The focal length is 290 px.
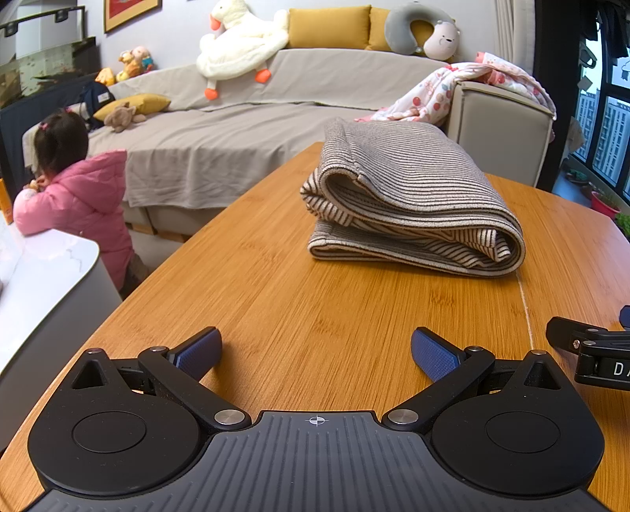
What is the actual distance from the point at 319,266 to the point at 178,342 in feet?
0.355

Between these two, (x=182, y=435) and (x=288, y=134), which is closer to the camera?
(x=182, y=435)

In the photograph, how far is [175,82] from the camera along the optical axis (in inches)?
51.70

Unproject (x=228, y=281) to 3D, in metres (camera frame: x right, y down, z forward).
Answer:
(-0.060, 0.015, 0.197)

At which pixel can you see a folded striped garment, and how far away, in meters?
(409,205), 0.175 meters

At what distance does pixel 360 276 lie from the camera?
0.659 ft

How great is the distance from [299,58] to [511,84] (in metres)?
0.932

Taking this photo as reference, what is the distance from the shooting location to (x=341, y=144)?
19.1cm

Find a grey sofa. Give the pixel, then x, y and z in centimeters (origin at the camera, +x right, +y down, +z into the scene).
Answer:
(221, 130), at (-30.4, -41.5, 84.8)

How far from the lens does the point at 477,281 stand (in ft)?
0.641

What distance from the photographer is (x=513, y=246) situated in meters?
0.177

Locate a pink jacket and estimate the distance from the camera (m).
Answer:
(79,208), 0.543 m

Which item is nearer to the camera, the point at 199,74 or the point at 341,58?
the point at 341,58

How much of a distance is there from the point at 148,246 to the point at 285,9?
1.357 metres

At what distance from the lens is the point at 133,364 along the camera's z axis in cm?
8.3

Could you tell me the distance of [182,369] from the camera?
0.095m

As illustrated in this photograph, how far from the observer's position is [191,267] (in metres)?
0.208

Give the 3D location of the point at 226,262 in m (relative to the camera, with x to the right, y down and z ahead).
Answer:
(-0.066, 0.002, 0.213)

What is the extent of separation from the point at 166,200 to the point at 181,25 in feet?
4.438

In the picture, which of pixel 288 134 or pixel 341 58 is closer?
pixel 288 134
